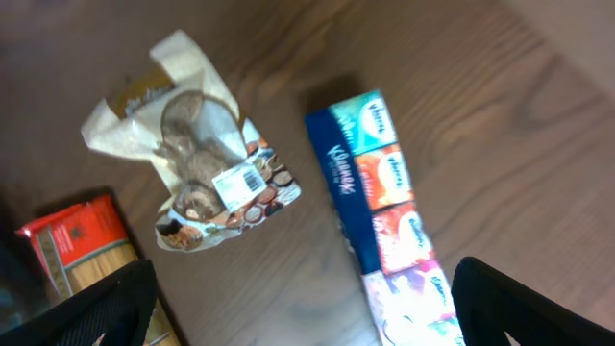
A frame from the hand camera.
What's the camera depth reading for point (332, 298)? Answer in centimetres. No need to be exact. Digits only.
33
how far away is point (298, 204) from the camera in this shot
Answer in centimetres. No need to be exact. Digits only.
33
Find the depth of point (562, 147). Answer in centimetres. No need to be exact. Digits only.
32
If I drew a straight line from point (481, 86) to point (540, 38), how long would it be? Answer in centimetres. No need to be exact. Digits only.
8
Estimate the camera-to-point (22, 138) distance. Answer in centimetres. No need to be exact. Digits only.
35
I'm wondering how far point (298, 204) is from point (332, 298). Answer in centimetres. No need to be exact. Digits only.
10
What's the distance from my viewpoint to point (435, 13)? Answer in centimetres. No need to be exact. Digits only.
34
